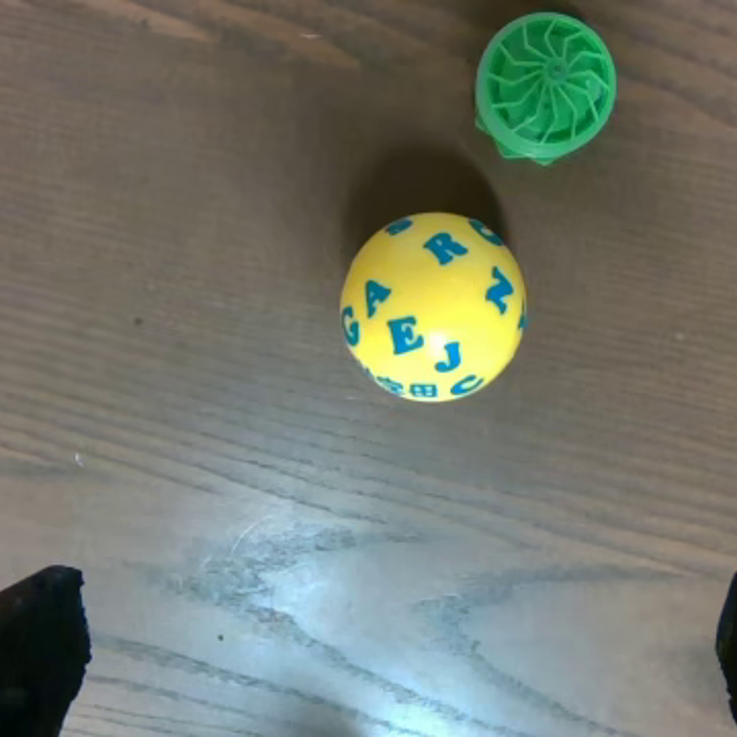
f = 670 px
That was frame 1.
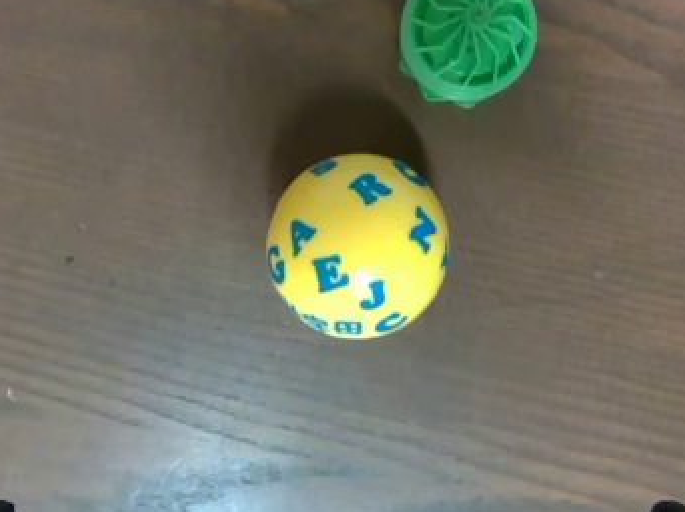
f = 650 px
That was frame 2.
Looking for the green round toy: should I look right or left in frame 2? Right
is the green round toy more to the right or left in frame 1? Right
